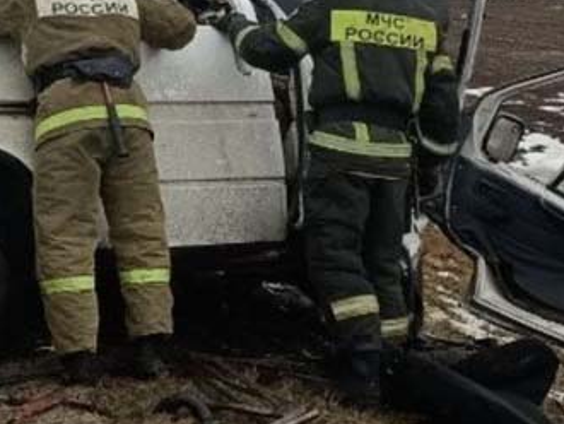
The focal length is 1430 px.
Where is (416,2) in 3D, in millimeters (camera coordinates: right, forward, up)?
(564, 6026, 882)

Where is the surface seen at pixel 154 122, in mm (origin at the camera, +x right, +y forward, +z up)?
(-526, 5879, 371)

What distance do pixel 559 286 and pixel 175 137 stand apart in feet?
6.11

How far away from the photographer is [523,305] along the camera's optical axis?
631 cm

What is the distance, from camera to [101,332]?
6309mm

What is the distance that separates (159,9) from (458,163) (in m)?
1.56

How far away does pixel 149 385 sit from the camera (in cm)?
569

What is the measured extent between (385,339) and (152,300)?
3.62 ft

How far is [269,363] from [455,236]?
1.00 m

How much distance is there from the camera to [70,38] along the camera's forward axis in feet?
17.8

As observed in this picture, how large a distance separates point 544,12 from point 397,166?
784 inches

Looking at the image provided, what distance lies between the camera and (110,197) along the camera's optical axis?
5595 millimetres

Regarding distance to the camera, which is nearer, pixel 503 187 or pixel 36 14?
pixel 36 14

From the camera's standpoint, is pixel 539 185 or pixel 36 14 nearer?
pixel 36 14

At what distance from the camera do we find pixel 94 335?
18.0ft

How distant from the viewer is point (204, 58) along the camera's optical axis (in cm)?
604

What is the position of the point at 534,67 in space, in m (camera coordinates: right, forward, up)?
(3.10, 17.86, 1.79)

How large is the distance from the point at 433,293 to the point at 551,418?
2021 millimetres

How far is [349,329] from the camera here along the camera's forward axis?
231 inches

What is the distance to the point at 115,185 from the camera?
5.56 meters
